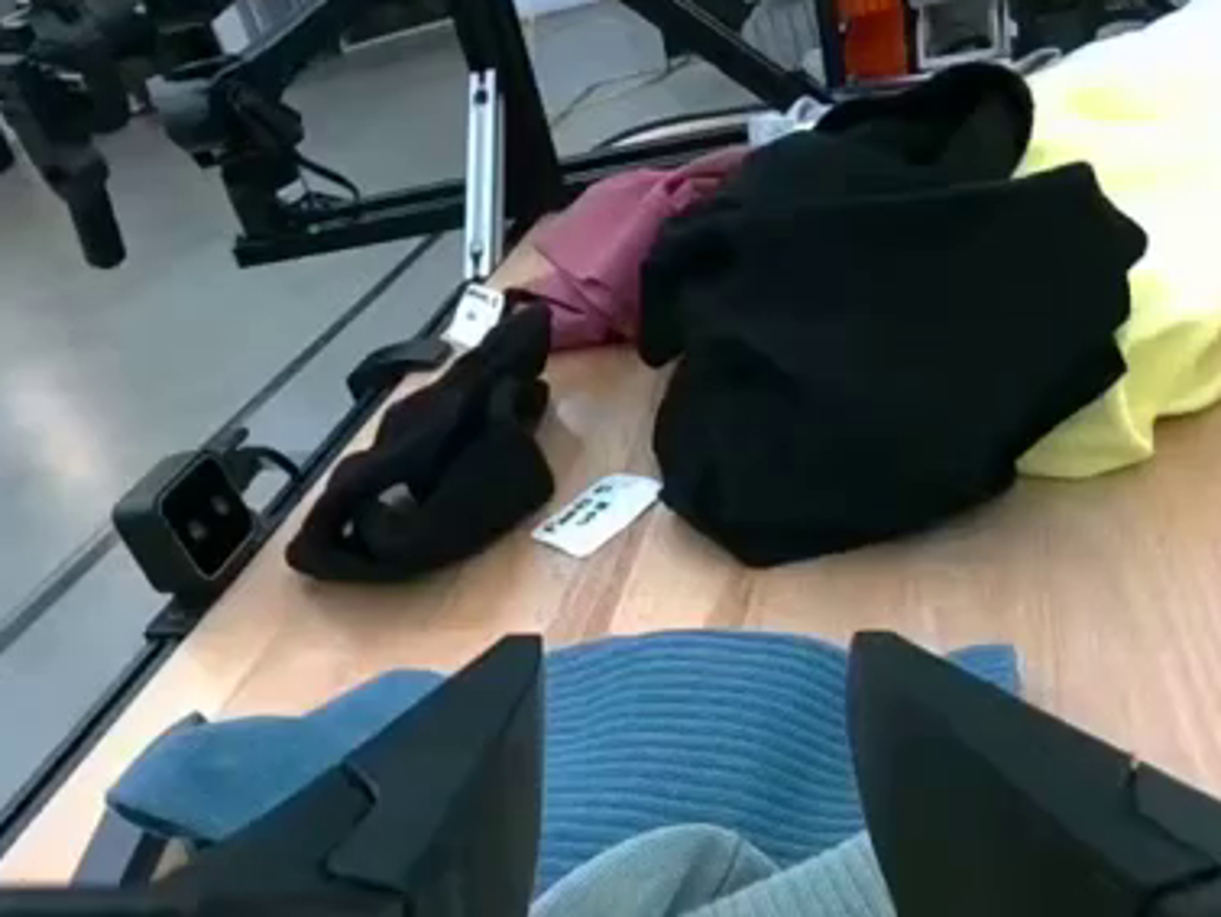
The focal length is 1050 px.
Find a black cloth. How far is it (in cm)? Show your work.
Pixel: (885, 293)
Edges: (664, 489), (1077, 165)
Apparent size = √((1077 − 664)² + (489 − 165)²) = 525 px
Physical size ≈ 17.5 cm
Distance from the camera = focal length × physical size / apparent size = 1050 × 17.5 / 525 = 35.0 cm
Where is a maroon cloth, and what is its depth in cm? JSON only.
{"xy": [597, 241], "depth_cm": 53.6}
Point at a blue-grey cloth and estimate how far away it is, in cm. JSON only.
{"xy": [691, 714], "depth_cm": 28.1}
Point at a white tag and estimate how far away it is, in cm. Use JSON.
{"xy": [620, 494], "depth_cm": 42.8}
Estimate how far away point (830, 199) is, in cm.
36.3
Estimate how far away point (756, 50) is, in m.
0.678
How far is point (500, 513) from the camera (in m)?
0.415
